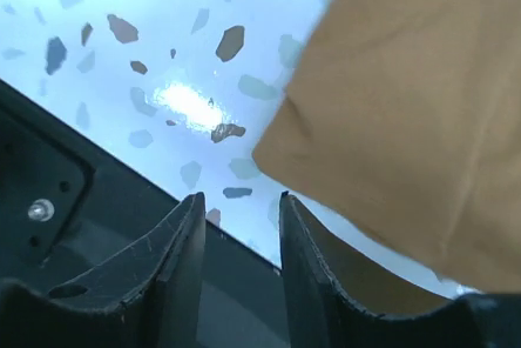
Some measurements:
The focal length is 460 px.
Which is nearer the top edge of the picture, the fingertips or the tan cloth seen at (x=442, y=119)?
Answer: the tan cloth seen at (x=442, y=119)
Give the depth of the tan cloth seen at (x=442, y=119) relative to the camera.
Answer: ~23.1 centimeters
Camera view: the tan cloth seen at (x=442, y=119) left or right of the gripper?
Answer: right
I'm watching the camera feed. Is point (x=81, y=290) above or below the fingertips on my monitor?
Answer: below
